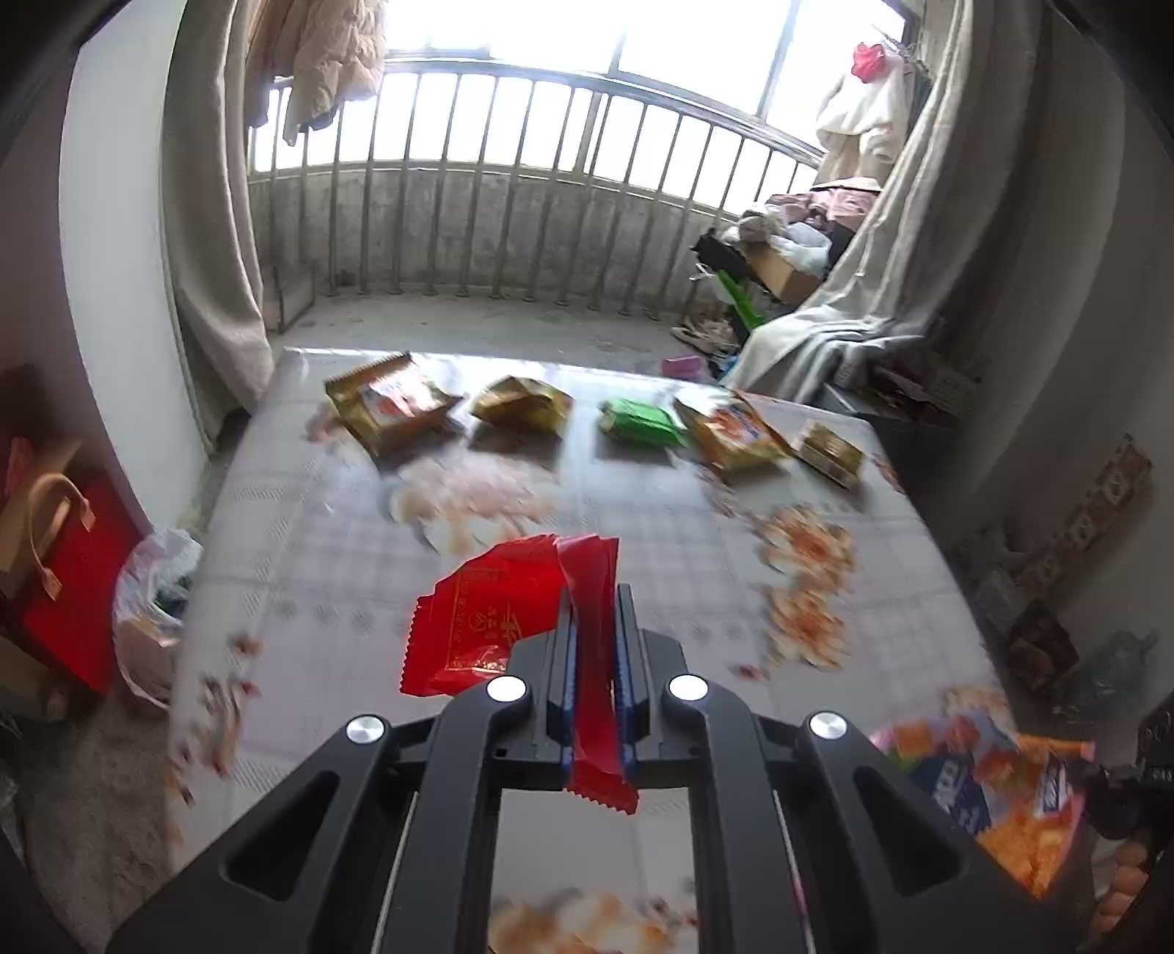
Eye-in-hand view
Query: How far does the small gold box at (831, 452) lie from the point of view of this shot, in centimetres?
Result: Close to 44.9 centimetres.
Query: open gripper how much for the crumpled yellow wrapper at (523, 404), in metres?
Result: About 0.053 metres across.
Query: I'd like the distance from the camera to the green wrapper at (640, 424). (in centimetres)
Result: Approximately 42.3 centimetres.
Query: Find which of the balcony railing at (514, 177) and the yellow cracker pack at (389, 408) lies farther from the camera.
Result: The balcony railing is the farther one.
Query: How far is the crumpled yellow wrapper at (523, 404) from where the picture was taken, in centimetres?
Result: I'd say 40.4 centimetres.
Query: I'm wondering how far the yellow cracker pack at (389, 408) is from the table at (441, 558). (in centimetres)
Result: My estimate is 16.7 centimetres.
